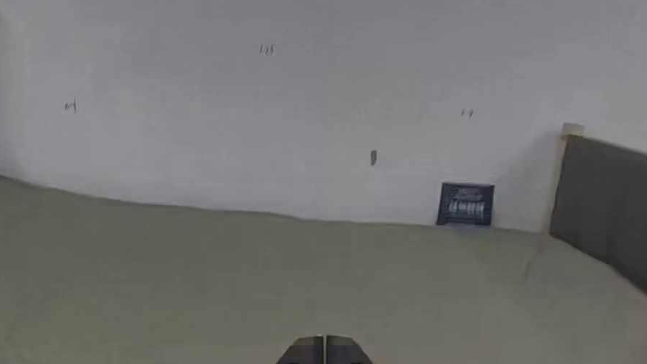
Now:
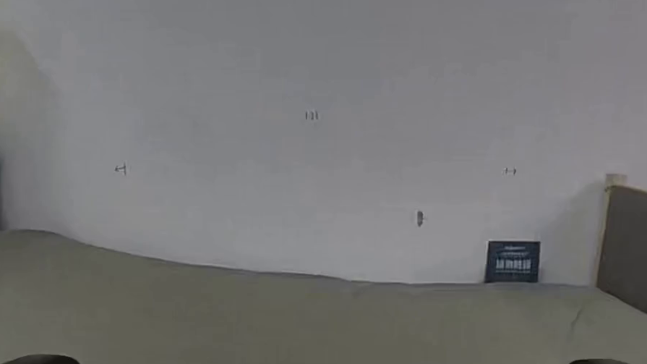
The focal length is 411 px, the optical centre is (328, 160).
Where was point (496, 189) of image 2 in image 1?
[452, 132]
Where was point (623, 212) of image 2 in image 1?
[579, 161]
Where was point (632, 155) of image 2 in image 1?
[589, 108]
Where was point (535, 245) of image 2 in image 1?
[489, 189]
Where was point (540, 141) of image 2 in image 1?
[498, 86]
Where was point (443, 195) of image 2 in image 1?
[398, 135]
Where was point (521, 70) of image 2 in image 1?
[482, 15]
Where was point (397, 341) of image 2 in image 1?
[349, 277]
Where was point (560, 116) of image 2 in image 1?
[519, 63]
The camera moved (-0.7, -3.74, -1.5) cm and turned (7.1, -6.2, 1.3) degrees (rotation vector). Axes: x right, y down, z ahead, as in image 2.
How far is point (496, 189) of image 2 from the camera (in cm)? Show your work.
Match in image 1: (452, 132)
Lens distortion: too large to triangulate
Depth by eye ≈ 117.0 cm
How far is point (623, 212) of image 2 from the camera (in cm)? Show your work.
Match in image 1: (579, 161)
Lens distortion: too large to triangulate
Depth by eye ≈ 97.1 cm
